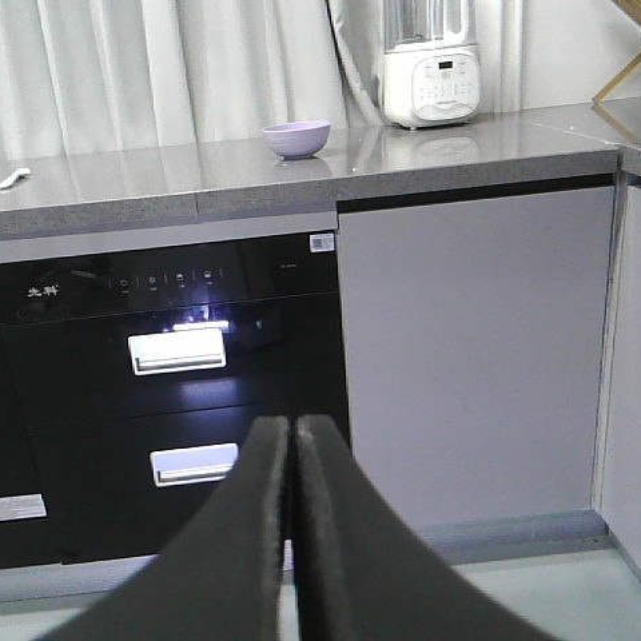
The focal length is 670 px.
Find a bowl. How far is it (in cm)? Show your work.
Position in the image: (293, 140)
Edges: (267, 144), (327, 136)
Size in the image = √((327 − 267)² + (144 − 136)²) = 61 px
True size ≈ 11.3 cm
Distance from the camera = focal length × true size / size in the image = 670 × 11.3 / 61 = 124.1 cm
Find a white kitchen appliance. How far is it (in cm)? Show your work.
Position in the image: (430, 34)
Edges: (383, 64), (478, 64)
Size in the image = 478 − 383 = 95 px
True size ≈ 21.2 cm
Distance from the camera = focal length × true size / size in the image = 670 × 21.2 / 95 = 149.5 cm
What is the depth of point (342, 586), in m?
0.069
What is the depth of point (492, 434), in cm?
127.9
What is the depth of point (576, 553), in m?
1.385
